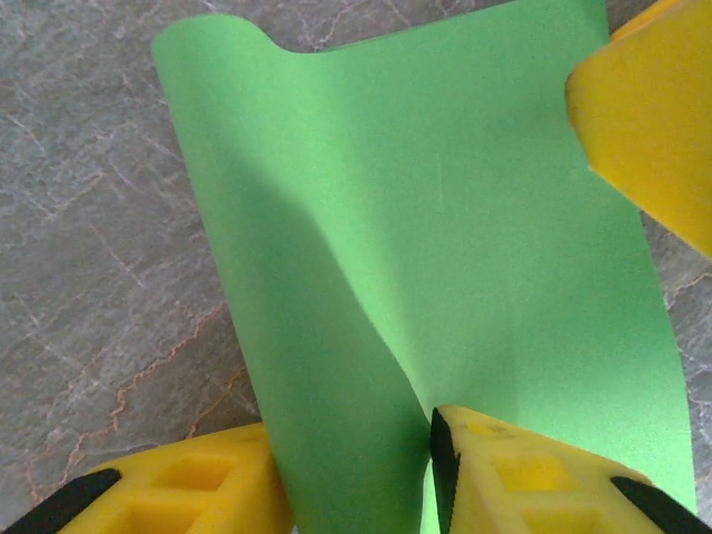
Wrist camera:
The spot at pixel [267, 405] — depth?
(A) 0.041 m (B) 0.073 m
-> B
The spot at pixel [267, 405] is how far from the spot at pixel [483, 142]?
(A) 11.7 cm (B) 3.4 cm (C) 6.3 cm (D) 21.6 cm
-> C
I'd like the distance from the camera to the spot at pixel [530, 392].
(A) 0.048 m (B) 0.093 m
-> B
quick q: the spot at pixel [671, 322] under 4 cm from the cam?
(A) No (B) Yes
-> A
